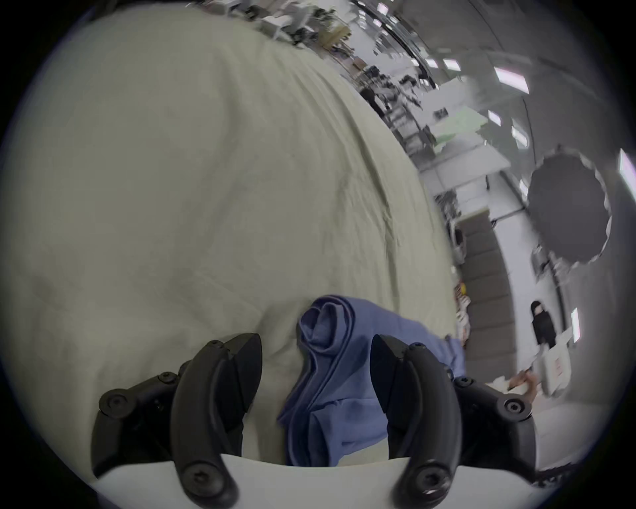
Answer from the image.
the spot at 408,107 range from camera: 275.6 centimeters
distance camera to the spot at 261,289: 10.5 centimeters
estimated 3D distance, the spot at 434,130 to the spot at 396,252: 444.1 centimeters
lens-to-spot at 434,130 distance: 293.2 centimeters
the spot at 354,161 z-depth: 25.6 centimeters
z offset the spot at 396,252 from the spot at 298,284: 14.4 centimeters
distance from camera to the spot at 299,115: 19.1 centimeters
